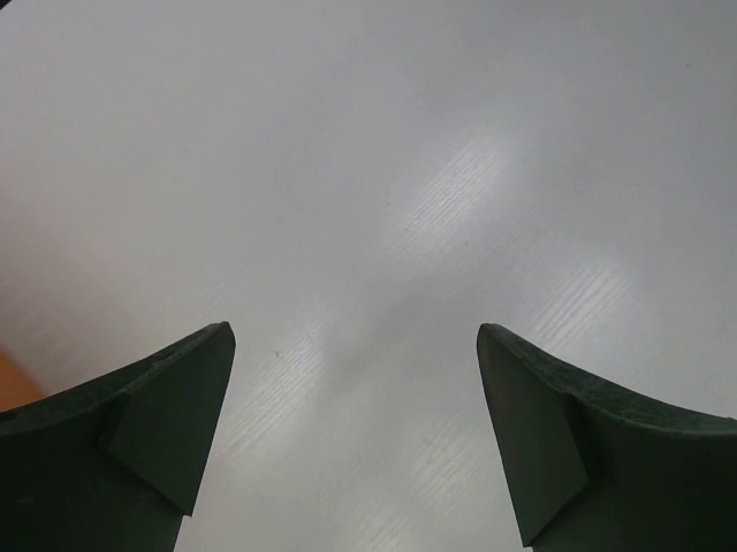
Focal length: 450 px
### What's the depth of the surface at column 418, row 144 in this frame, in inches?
The camera is 14.4 in from the surface at column 418, row 144.

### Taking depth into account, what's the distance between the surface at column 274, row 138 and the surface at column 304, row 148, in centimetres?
Approximately 2.6 cm.

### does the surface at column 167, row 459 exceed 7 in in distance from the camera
no

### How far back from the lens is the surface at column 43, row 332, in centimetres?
Maybe 34.8 cm.

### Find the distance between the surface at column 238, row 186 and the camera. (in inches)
The depth is 14.2 in.

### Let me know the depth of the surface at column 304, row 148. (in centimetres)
About 36.6 cm.

